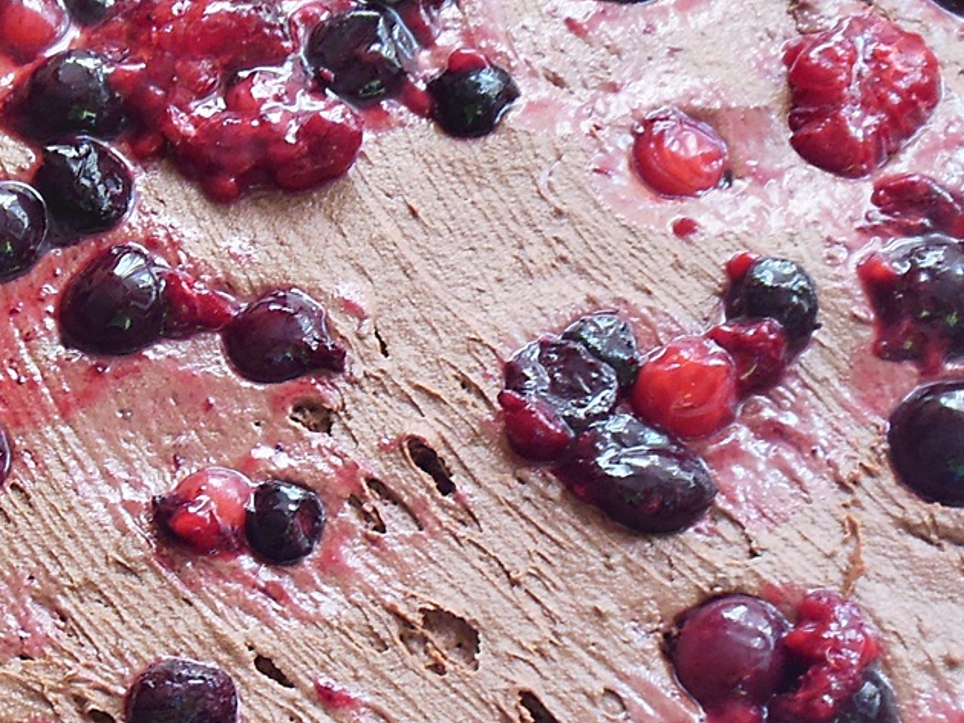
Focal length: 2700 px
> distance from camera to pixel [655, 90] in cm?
29.3cm
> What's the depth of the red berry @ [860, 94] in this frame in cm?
28.9cm
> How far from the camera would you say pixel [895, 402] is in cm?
27.8cm
